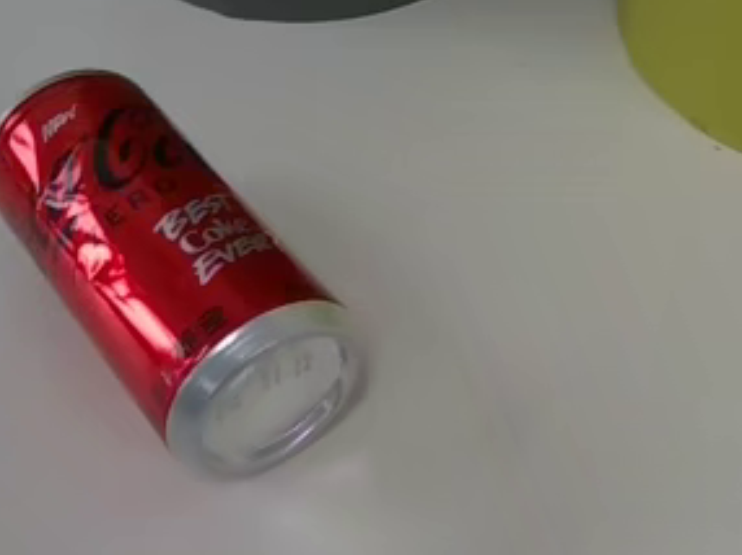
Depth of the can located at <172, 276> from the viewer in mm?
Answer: 224
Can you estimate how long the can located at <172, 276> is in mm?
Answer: 113
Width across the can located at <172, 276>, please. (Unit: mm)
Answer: 47
